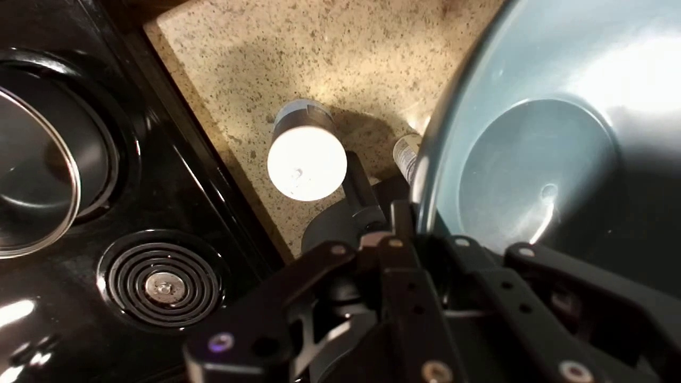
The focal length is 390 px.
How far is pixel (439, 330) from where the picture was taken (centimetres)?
Around 8.2 cm.
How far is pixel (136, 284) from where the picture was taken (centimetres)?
Around 54.6 cm.
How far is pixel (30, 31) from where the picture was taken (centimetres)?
Around 41.6 cm.
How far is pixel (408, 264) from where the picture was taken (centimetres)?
Around 11.2 cm.
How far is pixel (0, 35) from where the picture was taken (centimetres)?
Around 41.5 cm.
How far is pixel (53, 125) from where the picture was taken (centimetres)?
Around 37.2 cm.
